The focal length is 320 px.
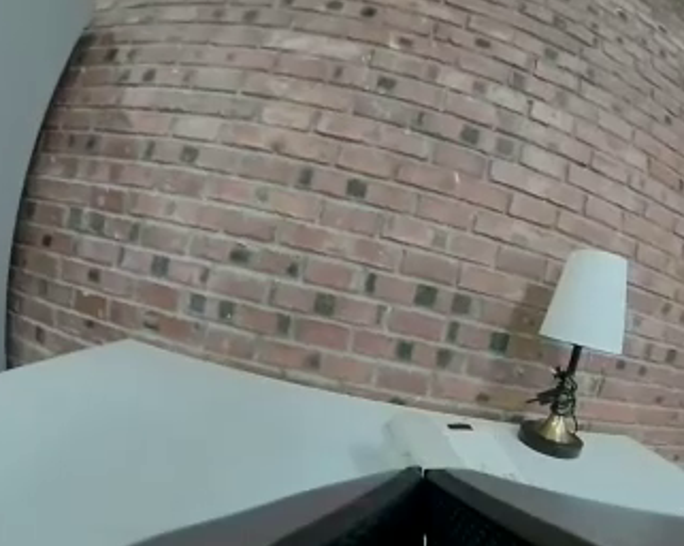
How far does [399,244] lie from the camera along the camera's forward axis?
61.3cm

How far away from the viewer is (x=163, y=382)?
50.3 centimetres

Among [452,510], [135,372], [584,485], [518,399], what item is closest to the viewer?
[452,510]

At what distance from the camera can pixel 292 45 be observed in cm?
64.0

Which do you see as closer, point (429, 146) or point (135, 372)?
point (135, 372)

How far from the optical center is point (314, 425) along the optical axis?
18.51 inches

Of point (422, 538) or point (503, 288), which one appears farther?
point (503, 288)

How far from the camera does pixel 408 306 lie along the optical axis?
609 mm

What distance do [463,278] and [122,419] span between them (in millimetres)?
602

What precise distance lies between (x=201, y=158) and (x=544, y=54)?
31.22 inches

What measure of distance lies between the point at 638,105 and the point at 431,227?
0.667 metres

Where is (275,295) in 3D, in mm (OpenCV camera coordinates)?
(-128, 42, 630)

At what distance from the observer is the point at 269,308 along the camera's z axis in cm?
63.1

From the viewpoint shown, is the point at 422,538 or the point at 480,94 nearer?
the point at 422,538

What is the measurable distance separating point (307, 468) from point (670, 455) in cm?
103.1

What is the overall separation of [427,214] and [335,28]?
458mm

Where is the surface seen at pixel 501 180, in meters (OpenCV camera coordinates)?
(0.318, -0.199, 0.598)

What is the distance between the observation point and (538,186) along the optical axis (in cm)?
59.1

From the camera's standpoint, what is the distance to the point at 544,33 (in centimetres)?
59.4

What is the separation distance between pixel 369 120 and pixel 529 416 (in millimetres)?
717

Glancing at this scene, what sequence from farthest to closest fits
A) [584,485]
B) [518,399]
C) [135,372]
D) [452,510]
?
[518,399] > [135,372] > [584,485] > [452,510]

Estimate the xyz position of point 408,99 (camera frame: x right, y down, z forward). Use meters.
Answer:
(0.122, -0.358, 0.617)

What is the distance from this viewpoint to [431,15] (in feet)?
2.025
